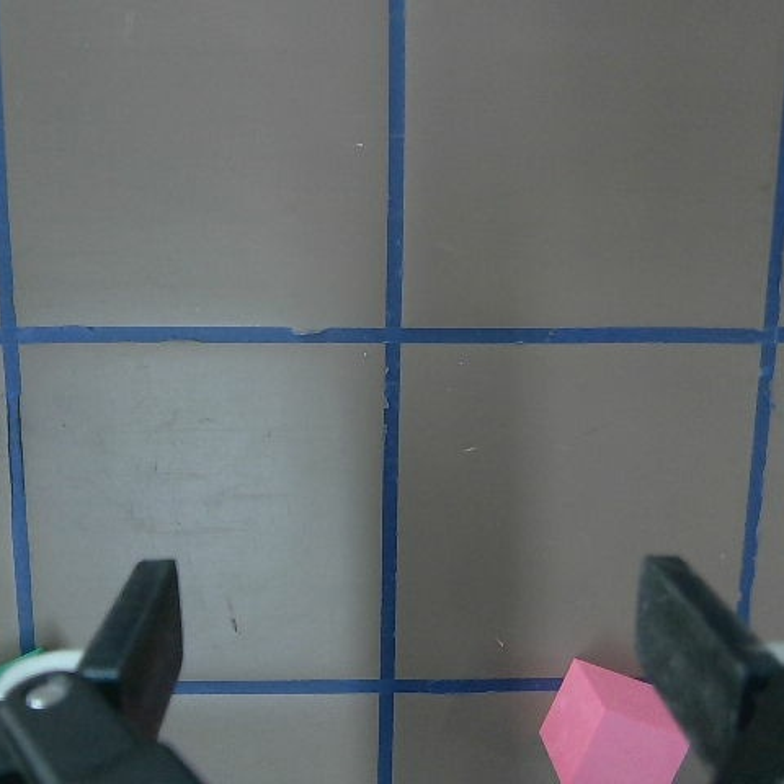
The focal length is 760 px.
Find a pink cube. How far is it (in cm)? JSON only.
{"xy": [610, 727], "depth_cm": 45.2}
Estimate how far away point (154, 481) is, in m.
0.492
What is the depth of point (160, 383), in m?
0.483
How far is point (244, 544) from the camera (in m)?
0.499
